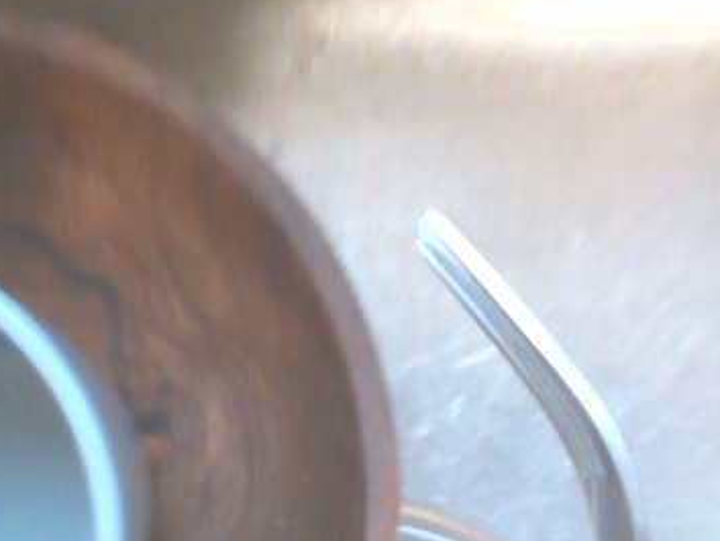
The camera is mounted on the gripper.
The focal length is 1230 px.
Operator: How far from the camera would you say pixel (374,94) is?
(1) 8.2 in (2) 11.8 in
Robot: 2
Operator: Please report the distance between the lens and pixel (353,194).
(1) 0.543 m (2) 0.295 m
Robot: 2
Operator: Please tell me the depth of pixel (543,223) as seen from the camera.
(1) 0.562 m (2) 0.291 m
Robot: 2
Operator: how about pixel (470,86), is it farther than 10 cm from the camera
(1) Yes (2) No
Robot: 1
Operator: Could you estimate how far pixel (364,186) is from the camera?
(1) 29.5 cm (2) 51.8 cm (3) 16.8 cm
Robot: 1
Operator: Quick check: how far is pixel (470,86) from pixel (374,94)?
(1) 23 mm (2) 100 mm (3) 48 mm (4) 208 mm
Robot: 1
